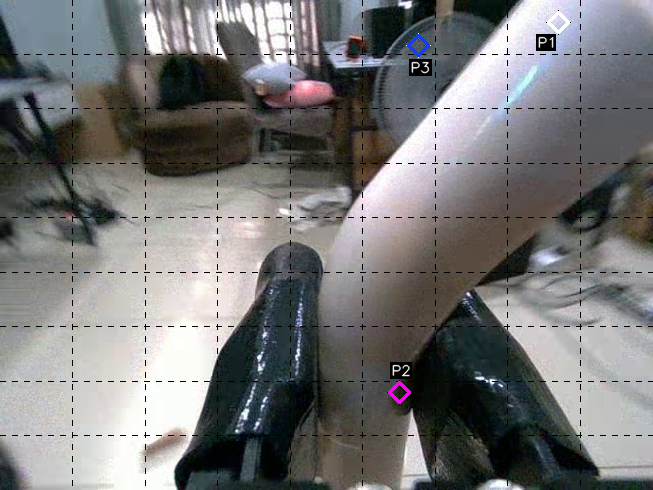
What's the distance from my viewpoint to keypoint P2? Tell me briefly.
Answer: Close to 7.1 centimetres.
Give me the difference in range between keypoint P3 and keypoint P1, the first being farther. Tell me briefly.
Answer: Depth difference is 104.1 centimetres.
